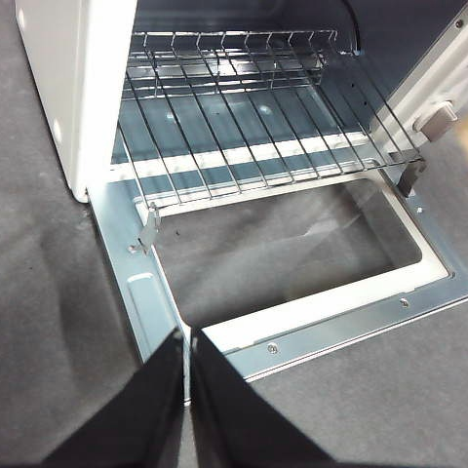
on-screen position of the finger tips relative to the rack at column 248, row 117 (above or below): below
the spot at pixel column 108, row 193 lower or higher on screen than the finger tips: higher
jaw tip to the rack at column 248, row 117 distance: 359 mm
